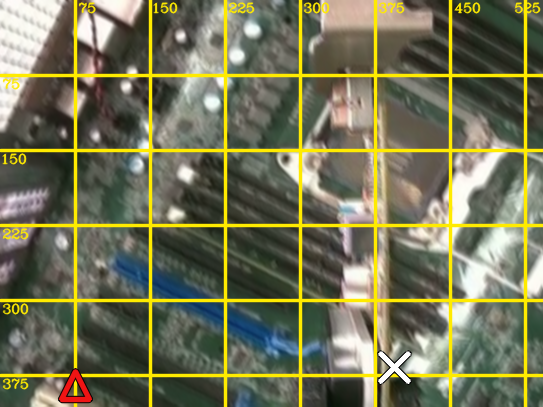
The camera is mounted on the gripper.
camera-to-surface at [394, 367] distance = 12.2 in
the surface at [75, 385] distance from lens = 12.6 in
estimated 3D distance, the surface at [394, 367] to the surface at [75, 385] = 6.8 in
